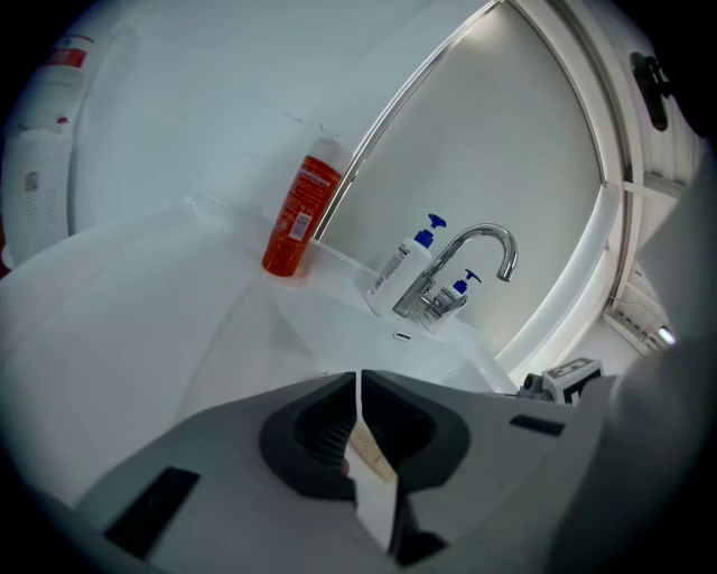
- what depth is the point at (354, 329) at
A rough figure will do.
- About 304 mm
- Is the point at (297, 210) or is the point at (325, 240) the farther one from the camera?
- The point at (325, 240)
- The point at (445, 372) or the point at (361, 272), which one's closer?
- The point at (361, 272)
- How far is the point at (231, 184) from where the picture was taken? A rough figure will do.
- About 248 mm
- Any idea how far the point at (297, 210) is from the point at (445, 372)? A rough figure will do.
- About 564 mm
- What's the distance to the point at (424, 155) from the camera position? A rough figure will do.
- About 406 mm
- Please estimate how far the point at (231, 184) lies from the point at (354, 329). A rough figure will do.
- About 365 mm
